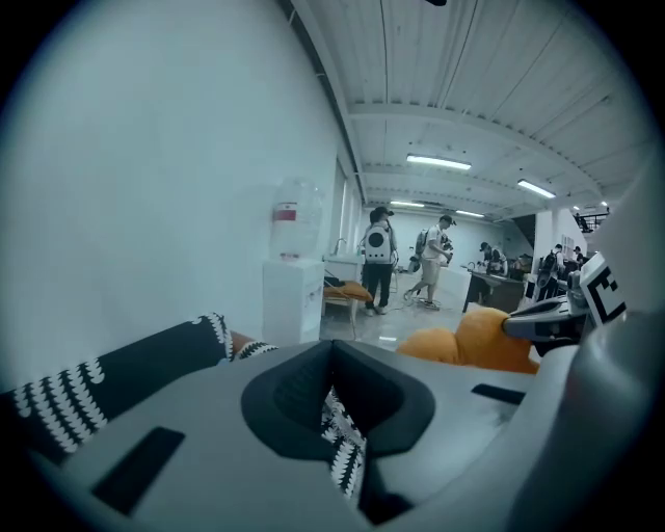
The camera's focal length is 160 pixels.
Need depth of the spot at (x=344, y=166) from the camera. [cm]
318.5 cm.
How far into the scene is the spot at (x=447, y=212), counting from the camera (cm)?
493.2 cm.
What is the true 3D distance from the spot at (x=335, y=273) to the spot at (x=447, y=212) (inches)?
216.6 in.
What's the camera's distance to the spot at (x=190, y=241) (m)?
0.473 m.
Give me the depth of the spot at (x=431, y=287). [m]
2.879 m.
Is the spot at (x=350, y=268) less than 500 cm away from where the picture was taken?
Yes.
